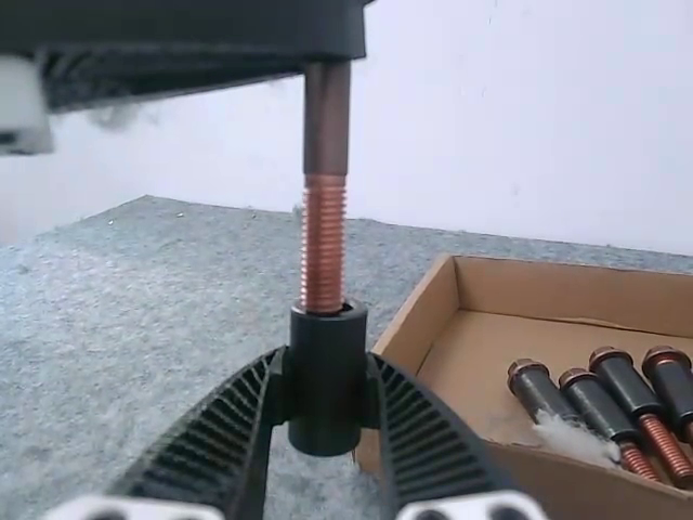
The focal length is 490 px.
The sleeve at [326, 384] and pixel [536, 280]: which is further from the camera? Pixel [536, 280]
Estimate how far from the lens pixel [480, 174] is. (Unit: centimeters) Approximately 43.8cm
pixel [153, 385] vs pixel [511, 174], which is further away Pixel [511, 174]
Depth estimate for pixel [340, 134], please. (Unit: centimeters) Approximately 10.4cm
